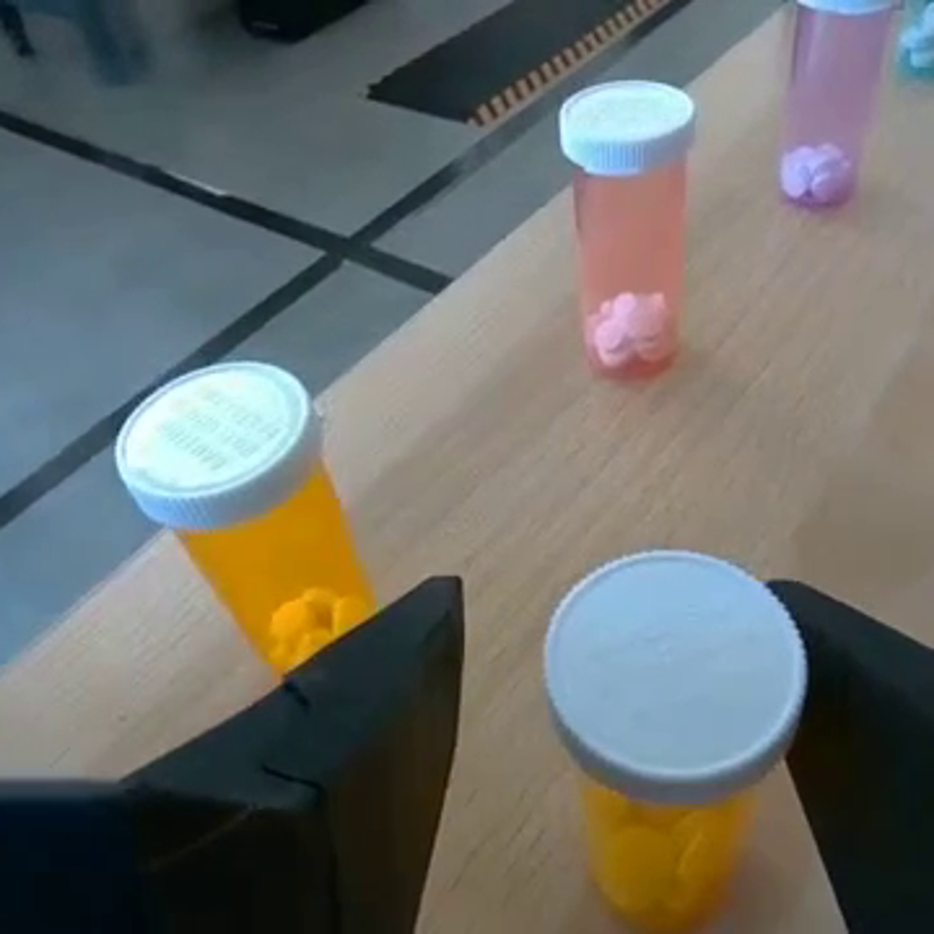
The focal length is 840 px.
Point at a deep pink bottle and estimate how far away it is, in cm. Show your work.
Pixel: (834, 105)
Endpoints: (786, 97), (873, 107)
Size in the image = sqrt((873 - 786)^2 + (107 - 97)^2) = 88 px
True size ≈ 2.4 cm
Distance from the camera = focal length * true size / size in the image = 840 * 2.4 / 88 = 22.9 cm
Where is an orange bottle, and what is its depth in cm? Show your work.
Pixel: (237, 507)
Endpoints: (190, 558), (323, 459)
Size in the image = sqrt((323 - 190)^2 + (558 - 459)^2) = 166 px
True size ≈ 2.3 cm
Distance from the camera = focal length * true size / size in the image = 840 * 2.3 / 166 = 11.6 cm
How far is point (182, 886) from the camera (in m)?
0.04
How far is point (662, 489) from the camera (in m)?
0.18
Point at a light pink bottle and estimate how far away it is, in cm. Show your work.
Pixel: (623, 234)
Endpoints: (626, 81), (626, 377)
Size in the image = 377 - 81 = 296 px
True size ≈ 6.6 cm
Distance from the camera = focal length * true size / size in the image = 840 * 6.6 / 296 = 18.7 cm
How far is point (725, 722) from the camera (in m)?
0.08
